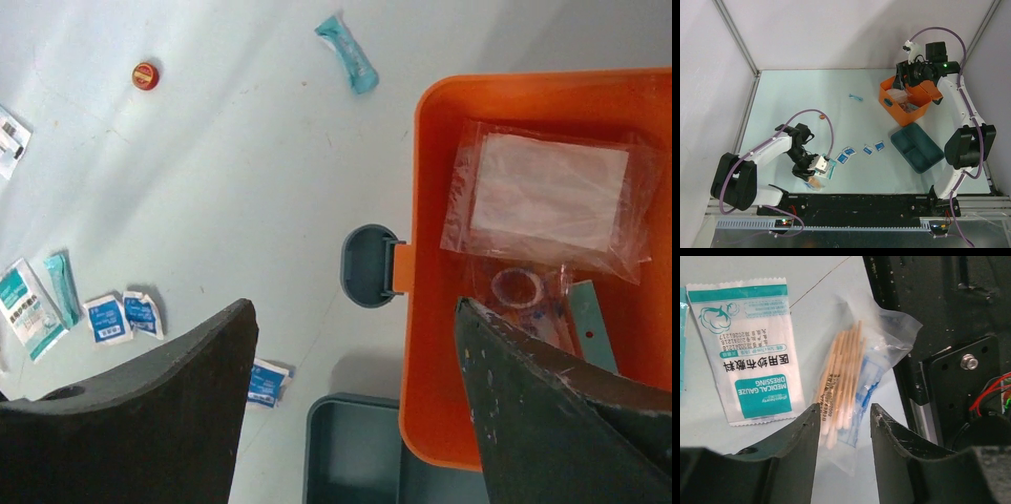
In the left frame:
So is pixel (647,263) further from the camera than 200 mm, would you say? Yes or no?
Yes.
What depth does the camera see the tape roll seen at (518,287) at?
Approximately 32.9 cm.
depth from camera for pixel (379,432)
About 37.7 cm from the camera.
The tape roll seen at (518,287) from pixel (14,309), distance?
About 51.2 cm.
